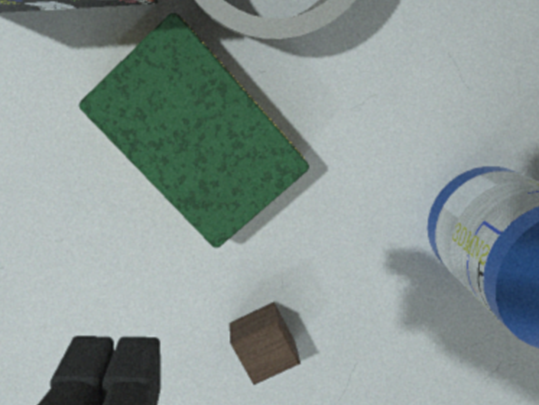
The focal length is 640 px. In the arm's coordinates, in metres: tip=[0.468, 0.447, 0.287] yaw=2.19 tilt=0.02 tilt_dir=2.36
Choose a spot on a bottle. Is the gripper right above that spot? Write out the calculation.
Bottle: pixel (525, 255)
Spot straight below the gripper: (178, 168)
Error right in the image: about 0.148 m
Error up in the image: about -0.020 m
Image right, in the arm's axes = (cos(yaw), sin(yaw)) = (cos(2.19), sin(2.19)) = (-0.580, 0.814)
Image up, in the arm's axes = (-sin(yaw), cos(yaw)) = (-0.814, -0.580)
Move = error right * image right + error up * image up = 0.148 * (-0.580, 0.814) + (-0.020) * (-0.814, -0.580) = (-0.070, 0.132) m
New position = tip + move = (0.468, 0.447) + (-0.070, 0.132) = (0.398, 0.579) m
Length of the move = sqrt((-0.070)^2 + 0.132^2) = 0.149 m
Lined up (within 0.02 m)? 0.149 >= 0.02, so no
